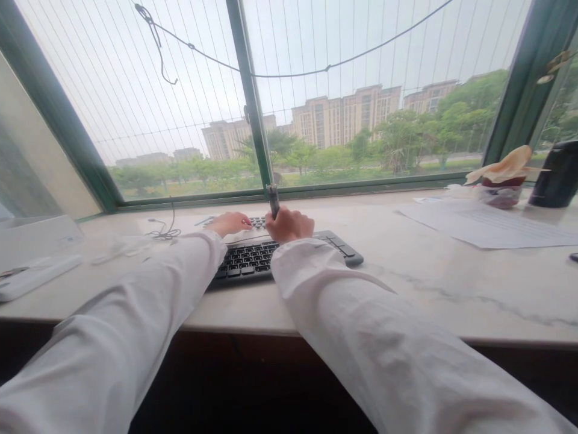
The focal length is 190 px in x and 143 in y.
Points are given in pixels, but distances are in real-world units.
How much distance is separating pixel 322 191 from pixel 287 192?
0.17 m

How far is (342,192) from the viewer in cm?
89.4

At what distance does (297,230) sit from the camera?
34.4 centimetres

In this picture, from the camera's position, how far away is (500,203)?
1.880ft

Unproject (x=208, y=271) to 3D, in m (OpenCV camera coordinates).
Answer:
(-0.125, 0.112, 0.277)

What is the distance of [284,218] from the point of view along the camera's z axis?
0.35 metres

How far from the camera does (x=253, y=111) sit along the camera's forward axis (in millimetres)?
711

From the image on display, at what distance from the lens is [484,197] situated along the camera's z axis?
1.948 ft

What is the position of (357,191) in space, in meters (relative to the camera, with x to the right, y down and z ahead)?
(0.308, -0.154, 0.888)

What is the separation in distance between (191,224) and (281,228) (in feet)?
1.56

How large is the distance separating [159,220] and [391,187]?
3.399 ft

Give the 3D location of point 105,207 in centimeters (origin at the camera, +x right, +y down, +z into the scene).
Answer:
(-107.4, -7.2, 98.3)

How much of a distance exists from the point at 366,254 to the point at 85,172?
136.8 cm

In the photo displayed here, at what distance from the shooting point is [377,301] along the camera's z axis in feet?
0.63

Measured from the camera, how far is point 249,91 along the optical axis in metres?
0.69

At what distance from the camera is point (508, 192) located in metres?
0.55
